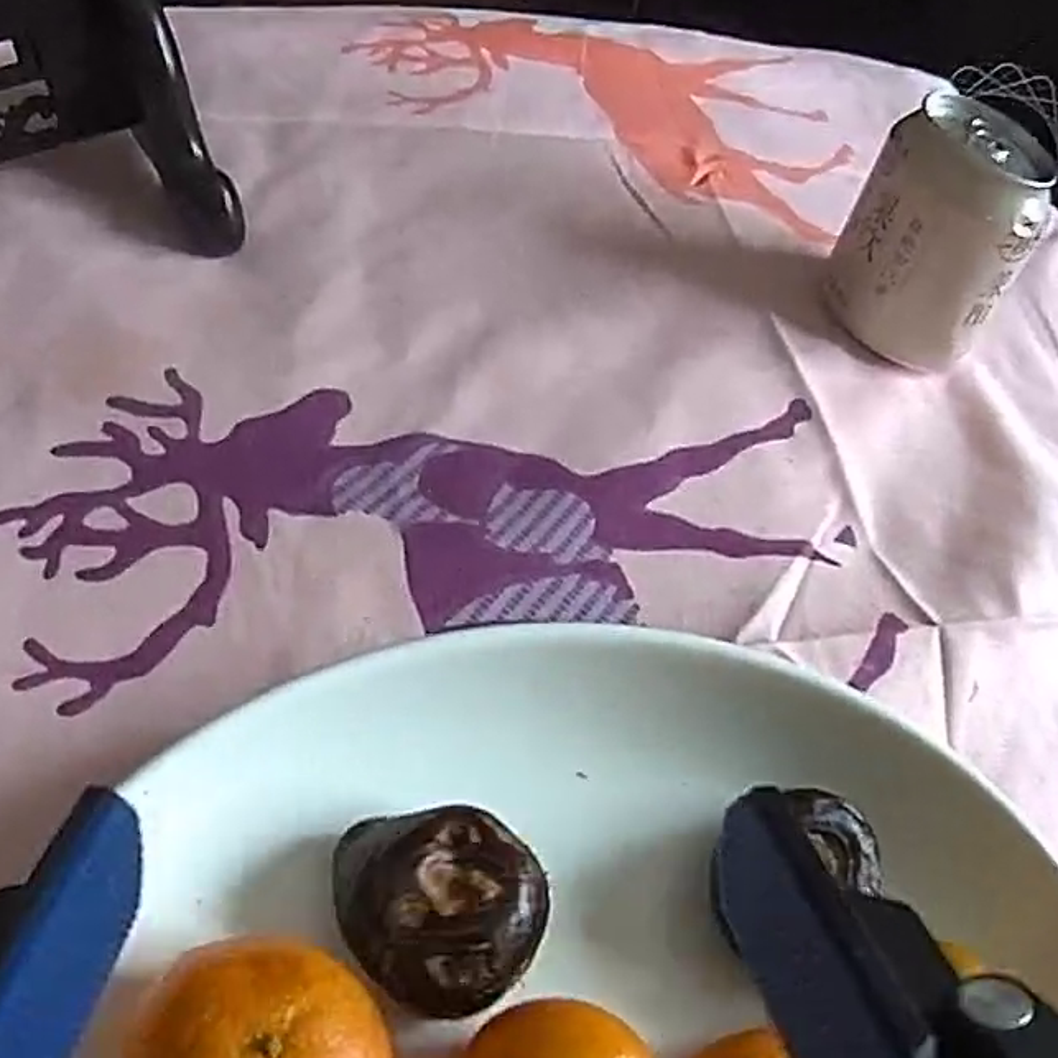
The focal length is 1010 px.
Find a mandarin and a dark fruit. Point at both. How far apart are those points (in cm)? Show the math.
Mandarin: at (257, 1055), depth ≈ 14.4 cm
Dark fruit: at (440, 899), depth ≈ 18.1 cm
Difference in the image plane ≈ 3.3 cm
Depth difference = 18.1 - 14.4 = 3.7 cm
Straight-line distance = sqrt(difference in the image plane^2 + depth difference^2) = sqrt(3.3^2 + 3.7^2) = 5.0 cm
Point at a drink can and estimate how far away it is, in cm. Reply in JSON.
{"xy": [951, 216], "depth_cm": 29.2}
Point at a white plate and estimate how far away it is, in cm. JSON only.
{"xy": [612, 742], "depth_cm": 21.9}
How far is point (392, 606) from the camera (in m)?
0.246
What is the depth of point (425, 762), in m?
0.206
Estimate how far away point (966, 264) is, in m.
0.298
